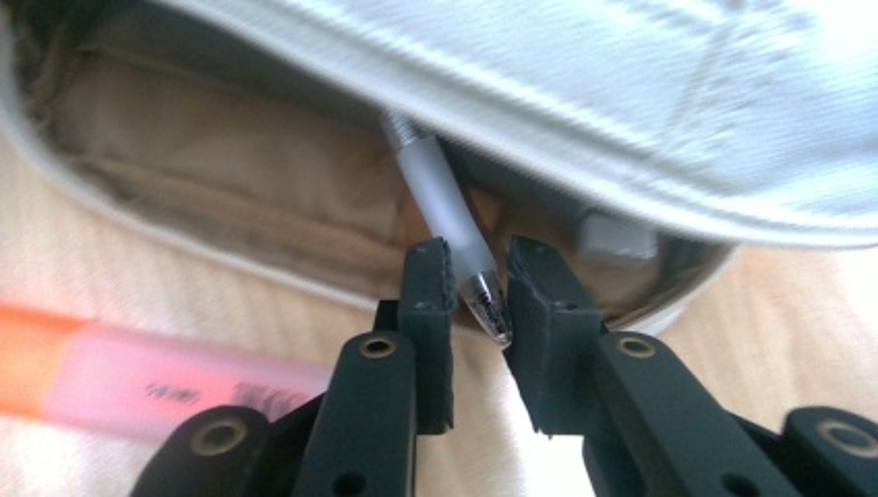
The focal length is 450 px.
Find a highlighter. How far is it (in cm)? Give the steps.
Location: (96, 377)
Edge pixels: (146, 440), (165, 339)
Apparent size = √((165 - 146)² + (440 - 339)²) = 103 px
Physical size ≈ 2.6 cm
Distance from the camera = focal length · physical size / apparent size = 450 · 2.6 / 103 = 11.4 cm
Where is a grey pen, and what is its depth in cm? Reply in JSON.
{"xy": [427, 174], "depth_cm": 10.4}
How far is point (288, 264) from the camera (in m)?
0.125
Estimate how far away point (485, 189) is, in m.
0.129
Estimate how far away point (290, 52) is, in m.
0.081
